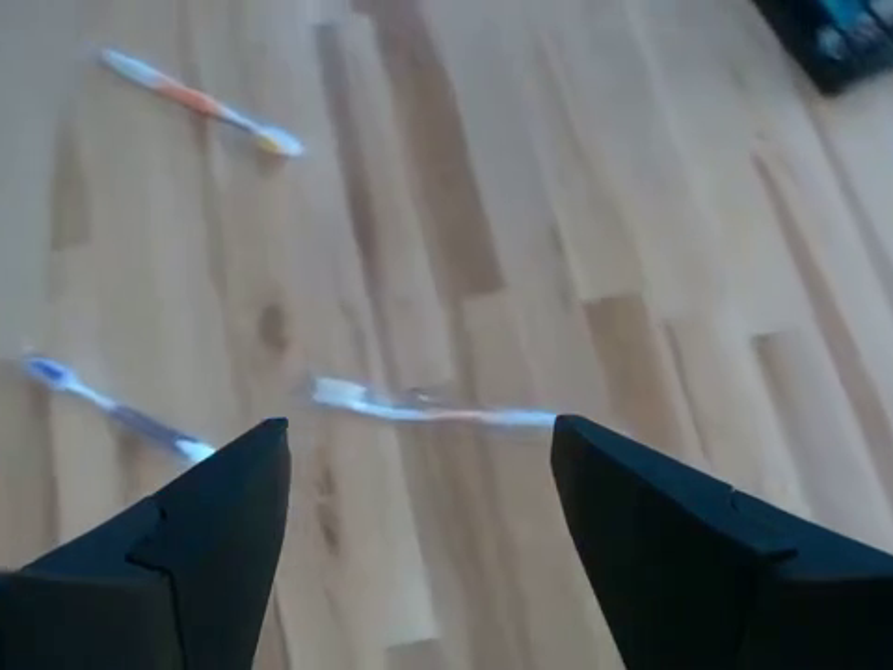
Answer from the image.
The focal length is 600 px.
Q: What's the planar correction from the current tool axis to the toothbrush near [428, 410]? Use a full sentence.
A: To line the gripper up with the toothbrush near [428, 410] in its own frame, it should move 0.023 m to the right and 0.120 m down.
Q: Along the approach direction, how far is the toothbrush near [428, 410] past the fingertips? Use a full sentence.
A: Moving straight along its axis, the tool tip reaches the level of the toothbrush near [428, 410] after 0.239 m.
